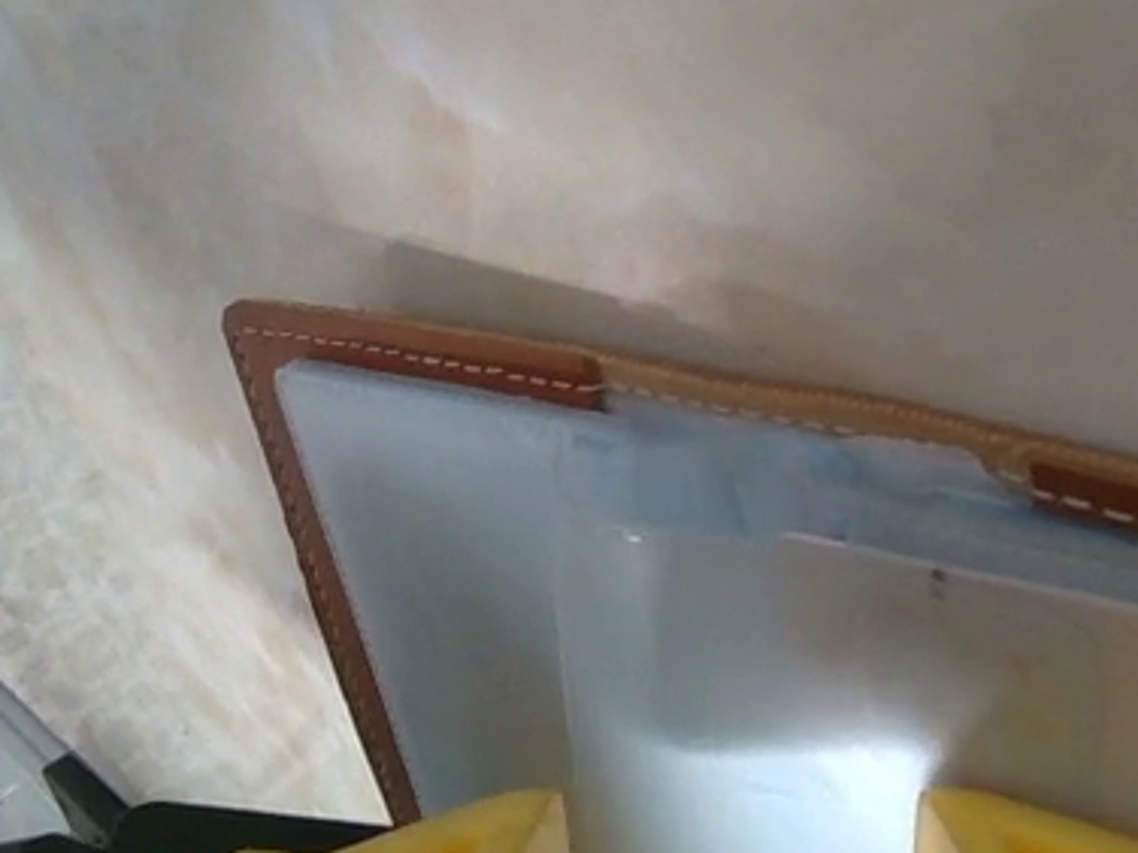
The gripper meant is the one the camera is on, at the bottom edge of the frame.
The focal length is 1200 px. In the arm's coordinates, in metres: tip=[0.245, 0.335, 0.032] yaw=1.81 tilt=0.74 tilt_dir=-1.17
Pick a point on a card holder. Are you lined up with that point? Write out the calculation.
Card holder: at (464, 370)
Going straight down, the gripper lands at: (835, 758)
Gap right in the image ≈ -0.051 m
Gap up in the image ≈ 0.016 m
Image right, in the arm's axes = (cos(yaw), sin(yaw)) = (cos(1.81), sin(1.81)) = (-0.237, 0.972)
Image up, in the arm's axes = (-sin(yaw), cos(yaw)) = (-0.972, -0.237)
Move = gap right × image right + gap up × image up = -0.051 × (-0.237, 0.972) + 0.016 × (-0.972, -0.237) = (-0.003, -0.053) m
New position = tip + move = (0.245, 0.335) + (-0.003, -0.053) = (0.242, 0.282) m
Distance to move = √((-0.003)² + (-0.053)²) = 0.053 m
Lined up (within 0.02 m)? 0.053 ≥ 0.02, so no
